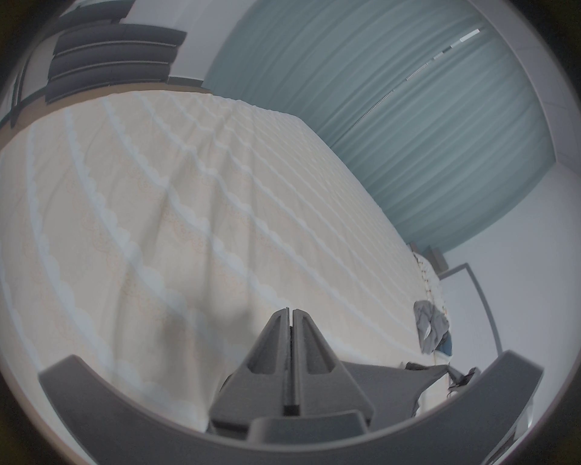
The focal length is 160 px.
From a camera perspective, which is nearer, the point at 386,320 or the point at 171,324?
the point at 171,324

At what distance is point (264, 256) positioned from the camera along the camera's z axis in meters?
0.206

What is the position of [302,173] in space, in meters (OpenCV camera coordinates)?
(0.033, -0.166, 0.427)

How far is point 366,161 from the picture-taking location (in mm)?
1187

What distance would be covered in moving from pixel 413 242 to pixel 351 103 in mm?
1459

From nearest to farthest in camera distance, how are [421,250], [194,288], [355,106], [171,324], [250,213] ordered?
1. [171,324]
2. [194,288]
3. [250,213]
4. [355,106]
5. [421,250]

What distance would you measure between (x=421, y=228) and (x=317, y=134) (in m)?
1.342

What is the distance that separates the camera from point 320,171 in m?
0.544

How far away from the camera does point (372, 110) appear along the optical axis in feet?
3.168

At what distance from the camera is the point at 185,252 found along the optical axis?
14.1 cm

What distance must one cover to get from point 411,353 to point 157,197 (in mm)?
693

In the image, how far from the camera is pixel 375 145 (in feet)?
3.592

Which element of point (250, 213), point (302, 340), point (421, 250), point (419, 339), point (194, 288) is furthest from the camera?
point (421, 250)

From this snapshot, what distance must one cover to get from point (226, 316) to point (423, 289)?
4.088 ft

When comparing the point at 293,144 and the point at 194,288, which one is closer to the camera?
the point at 194,288

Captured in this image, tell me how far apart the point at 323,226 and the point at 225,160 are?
0.239 m

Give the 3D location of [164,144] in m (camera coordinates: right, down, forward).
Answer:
(-0.197, -0.137, 0.183)

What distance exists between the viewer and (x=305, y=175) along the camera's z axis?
0.432m

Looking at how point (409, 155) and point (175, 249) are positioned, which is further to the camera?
point (409, 155)

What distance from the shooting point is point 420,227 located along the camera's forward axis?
4.205 ft

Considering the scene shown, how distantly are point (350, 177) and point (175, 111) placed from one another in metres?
0.907

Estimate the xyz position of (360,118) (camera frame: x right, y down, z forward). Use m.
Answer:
(0.571, -0.920, 1.036)

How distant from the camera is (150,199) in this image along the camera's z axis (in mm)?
137
